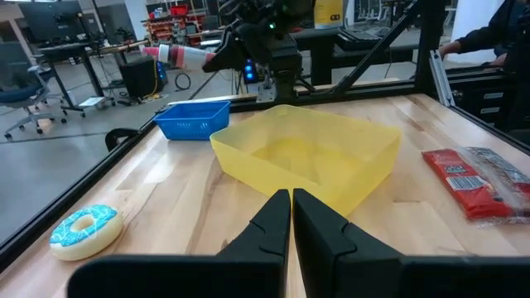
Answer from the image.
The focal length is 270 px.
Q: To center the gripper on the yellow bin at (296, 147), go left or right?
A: For the yellow bin at (296, 147), it's right.
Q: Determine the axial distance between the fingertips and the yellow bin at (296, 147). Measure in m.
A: 0.393 m more.
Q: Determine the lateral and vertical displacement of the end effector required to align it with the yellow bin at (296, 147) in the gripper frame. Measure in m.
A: You'd move 0.045 m right and 0.115 m down.
